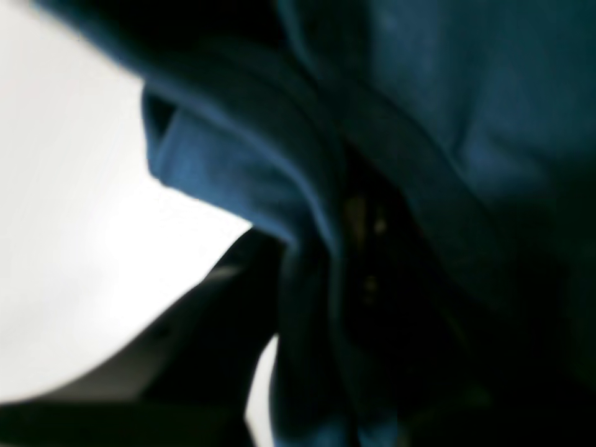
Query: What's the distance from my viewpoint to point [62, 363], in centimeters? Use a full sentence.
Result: The range from the camera to point [62, 363] is 16.6 cm.
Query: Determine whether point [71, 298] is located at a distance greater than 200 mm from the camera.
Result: No.
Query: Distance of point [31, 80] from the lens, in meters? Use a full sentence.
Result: Point [31, 80] sits 0.141 m from the camera.
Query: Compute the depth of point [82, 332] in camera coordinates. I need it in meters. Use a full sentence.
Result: The range from the camera to point [82, 332] is 0.159 m.
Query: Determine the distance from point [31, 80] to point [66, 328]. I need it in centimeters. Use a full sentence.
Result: The distance from point [31, 80] to point [66, 328] is 10.7 cm.
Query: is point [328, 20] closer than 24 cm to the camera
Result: Yes.
